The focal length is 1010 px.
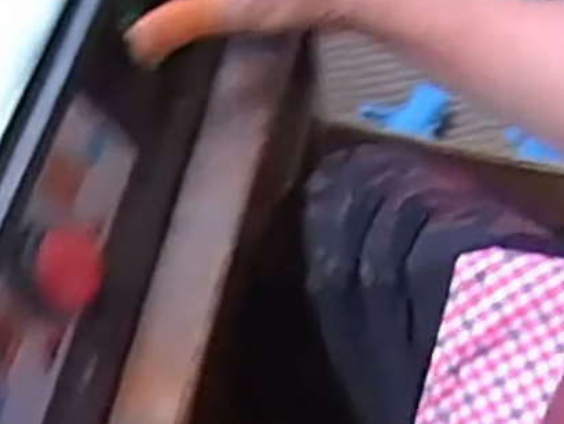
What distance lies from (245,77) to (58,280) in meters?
0.17

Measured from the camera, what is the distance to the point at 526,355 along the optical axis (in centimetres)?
50.5

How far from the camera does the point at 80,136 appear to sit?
0.49 metres

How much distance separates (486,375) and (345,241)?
10.5 cm

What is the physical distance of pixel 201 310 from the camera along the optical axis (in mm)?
497

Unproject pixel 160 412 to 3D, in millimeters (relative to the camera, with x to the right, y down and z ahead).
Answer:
(-54, 90, 469)

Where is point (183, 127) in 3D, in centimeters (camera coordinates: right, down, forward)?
(-5.3, -4.6, 55.5)

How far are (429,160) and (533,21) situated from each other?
0.12 meters

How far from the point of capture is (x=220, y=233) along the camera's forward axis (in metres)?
0.52

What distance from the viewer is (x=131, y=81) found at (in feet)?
1.73

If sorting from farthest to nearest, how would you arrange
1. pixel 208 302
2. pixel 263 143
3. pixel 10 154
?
pixel 263 143 > pixel 208 302 > pixel 10 154

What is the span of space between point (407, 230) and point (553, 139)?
0.308 feet

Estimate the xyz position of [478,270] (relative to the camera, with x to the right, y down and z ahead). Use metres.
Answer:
(0.100, 0.030, 0.510)

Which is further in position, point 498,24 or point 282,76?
point 282,76

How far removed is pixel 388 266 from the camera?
538mm

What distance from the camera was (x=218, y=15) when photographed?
52.7 centimetres

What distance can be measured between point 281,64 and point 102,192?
14.4 cm

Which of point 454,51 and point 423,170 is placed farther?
point 423,170

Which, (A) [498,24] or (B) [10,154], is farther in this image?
(A) [498,24]

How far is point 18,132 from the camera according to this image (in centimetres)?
45.9

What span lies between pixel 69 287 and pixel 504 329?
0.698 ft

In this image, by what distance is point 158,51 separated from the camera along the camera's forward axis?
0.54 meters

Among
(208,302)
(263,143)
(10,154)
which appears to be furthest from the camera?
(263,143)
